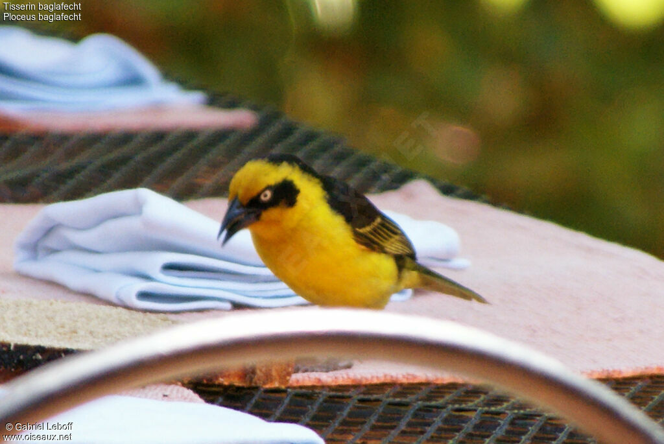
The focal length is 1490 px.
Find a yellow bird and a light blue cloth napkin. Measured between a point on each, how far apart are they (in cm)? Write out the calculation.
Yellow bird: at (325, 236), depth ≈ 70.6 cm
Light blue cloth napkin: at (173, 255), depth ≈ 70.9 cm
Difference across the image ≈ 7.3 cm
Depth difference = 70.9 − 70.6 = 0.3 cm
Total distance = √(difference across the image² + depth difference²) = √(7.3² + 0.3²) = 7.3 cm
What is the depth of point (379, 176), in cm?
95.1
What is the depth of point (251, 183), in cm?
68.2
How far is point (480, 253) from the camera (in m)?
0.85
